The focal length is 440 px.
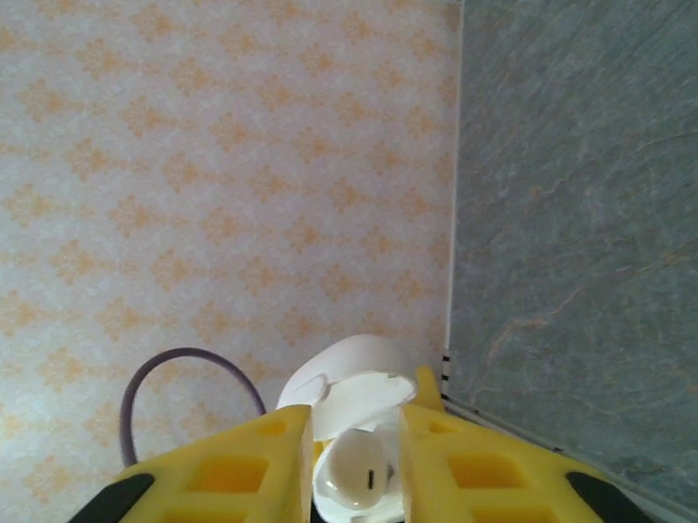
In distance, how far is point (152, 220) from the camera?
628 mm

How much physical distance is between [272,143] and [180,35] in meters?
0.203

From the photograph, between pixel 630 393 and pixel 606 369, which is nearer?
pixel 630 393

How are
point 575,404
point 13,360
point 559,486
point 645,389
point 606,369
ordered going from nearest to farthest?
1. point 559,486
2. point 645,389
3. point 606,369
4. point 575,404
5. point 13,360

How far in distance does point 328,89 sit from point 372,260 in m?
0.286

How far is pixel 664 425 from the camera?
339 millimetres

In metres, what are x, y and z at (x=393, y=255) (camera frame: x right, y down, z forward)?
(0.074, -0.010, 0.734)

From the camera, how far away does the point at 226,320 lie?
65.0 centimetres

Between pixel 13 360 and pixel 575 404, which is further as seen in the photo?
pixel 13 360

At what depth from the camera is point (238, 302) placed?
0.657m

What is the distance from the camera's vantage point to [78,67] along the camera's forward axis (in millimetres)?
609

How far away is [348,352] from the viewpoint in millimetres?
107

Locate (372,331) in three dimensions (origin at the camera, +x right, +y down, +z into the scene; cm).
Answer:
(3.8, 11.2, 71.7)

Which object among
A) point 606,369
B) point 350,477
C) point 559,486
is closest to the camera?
point 559,486

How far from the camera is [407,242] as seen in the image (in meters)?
0.742

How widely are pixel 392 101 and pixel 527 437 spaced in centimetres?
55.0

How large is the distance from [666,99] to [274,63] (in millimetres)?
534

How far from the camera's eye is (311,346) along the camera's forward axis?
686mm

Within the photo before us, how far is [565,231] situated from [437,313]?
1.084 ft

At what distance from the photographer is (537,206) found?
49.8 centimetres

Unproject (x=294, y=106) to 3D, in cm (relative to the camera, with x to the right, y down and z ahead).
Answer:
(-8.7, -24.4, 69.7)

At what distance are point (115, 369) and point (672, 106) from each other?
691 mm

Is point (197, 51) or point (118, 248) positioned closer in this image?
point (118, 248)
